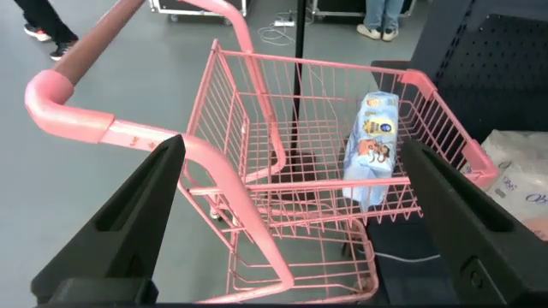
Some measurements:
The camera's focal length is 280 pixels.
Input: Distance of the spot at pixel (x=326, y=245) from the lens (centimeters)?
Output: 105.7 cm
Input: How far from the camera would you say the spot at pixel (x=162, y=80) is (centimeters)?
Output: 181.2 cm
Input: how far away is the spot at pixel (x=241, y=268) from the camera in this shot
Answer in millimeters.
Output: 984 mm
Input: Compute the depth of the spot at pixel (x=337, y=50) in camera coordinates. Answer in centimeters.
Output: 219.3 cm
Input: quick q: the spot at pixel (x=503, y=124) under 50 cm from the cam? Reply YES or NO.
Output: NO
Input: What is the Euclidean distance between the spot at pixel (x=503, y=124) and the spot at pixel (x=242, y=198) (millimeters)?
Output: 745 mm
